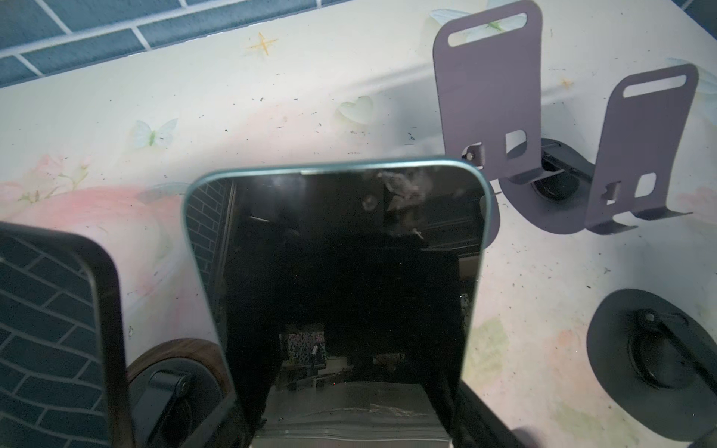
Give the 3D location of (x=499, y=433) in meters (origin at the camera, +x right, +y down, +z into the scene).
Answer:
(0.036, 0.042, 0.060)

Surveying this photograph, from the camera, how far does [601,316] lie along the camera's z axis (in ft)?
0.585

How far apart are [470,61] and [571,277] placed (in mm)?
165

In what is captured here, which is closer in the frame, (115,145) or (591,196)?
(591,196)

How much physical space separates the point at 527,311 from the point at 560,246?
5.8 centimetres

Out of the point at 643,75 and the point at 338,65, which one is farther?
the point at 338,65

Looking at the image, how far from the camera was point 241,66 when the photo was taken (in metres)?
0.268

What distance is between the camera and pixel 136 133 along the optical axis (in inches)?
9.54

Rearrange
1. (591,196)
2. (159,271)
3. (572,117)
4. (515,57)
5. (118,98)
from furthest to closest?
(118,98), (572,117), (159,271), (591,196), (515,57)

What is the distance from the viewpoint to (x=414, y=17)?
0.286m

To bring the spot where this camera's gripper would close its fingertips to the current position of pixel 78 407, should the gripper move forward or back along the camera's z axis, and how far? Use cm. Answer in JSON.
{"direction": "back", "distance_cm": 1.7}

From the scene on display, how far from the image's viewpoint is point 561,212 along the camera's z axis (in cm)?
20.4

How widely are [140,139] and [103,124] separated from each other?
1.78 inches

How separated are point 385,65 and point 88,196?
30.2 centimetres

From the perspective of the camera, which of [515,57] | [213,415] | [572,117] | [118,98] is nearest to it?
[213,415]

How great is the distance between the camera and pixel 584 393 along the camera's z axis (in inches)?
6.43

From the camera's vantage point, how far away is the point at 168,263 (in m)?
0.199

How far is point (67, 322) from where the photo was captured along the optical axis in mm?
69

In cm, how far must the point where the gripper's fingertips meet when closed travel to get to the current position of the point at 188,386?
12.3

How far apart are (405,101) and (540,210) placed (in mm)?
152

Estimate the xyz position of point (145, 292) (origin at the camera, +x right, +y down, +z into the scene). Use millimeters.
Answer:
(-155, 33, 192)

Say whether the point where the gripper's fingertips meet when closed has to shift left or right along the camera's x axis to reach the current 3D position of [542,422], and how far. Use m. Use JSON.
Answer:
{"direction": "right", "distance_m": 0.124}

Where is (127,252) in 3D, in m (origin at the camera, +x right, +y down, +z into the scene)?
(-0.179, 0.005, 0.203)

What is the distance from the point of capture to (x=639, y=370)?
0.543 ft

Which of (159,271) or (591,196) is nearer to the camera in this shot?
(591,196)

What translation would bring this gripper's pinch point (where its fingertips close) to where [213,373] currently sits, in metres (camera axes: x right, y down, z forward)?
(-0.087, 0.027, 0.070)

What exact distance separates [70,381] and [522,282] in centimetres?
24.1
